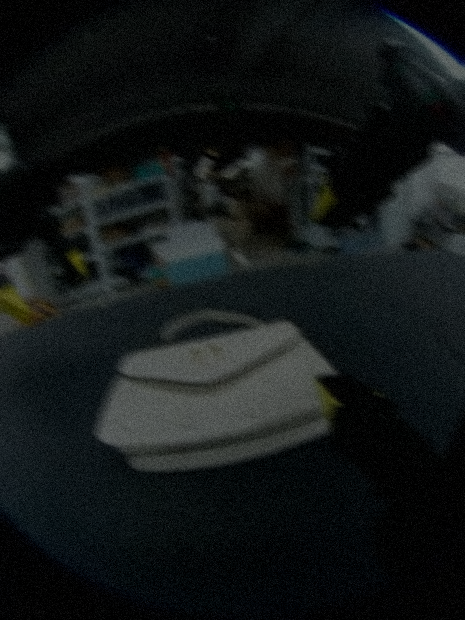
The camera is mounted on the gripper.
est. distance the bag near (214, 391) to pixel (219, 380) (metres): 0.01
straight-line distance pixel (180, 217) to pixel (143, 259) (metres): 0.81
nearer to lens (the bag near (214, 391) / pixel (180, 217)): bag near (214, 391)
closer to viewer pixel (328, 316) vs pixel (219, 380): pixel (219, 380)
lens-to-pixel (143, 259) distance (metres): 2.65
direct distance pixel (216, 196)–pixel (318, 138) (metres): 2.14
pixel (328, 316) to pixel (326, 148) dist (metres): 3.82
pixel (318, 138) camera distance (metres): 2.58
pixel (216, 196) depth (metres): 3.29
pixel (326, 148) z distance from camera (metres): 2.67
